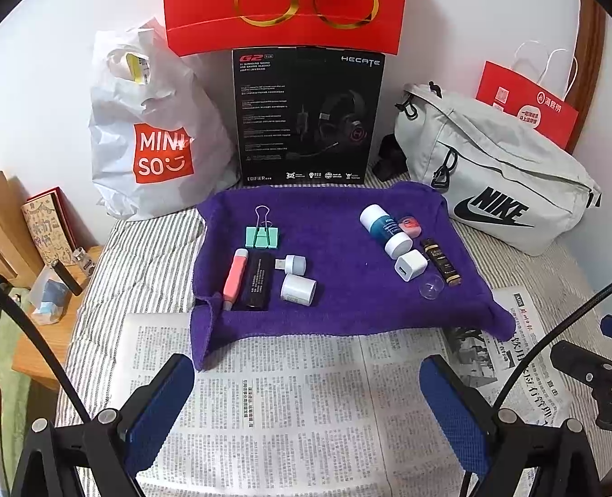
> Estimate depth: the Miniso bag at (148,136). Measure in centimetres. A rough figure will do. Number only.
30
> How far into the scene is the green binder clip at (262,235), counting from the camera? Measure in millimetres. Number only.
352
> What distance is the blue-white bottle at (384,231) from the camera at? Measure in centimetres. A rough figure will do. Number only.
34
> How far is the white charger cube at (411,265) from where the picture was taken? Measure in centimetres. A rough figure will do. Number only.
31
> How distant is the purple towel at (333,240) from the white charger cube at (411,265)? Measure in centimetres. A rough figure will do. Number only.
11
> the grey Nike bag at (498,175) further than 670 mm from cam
nope
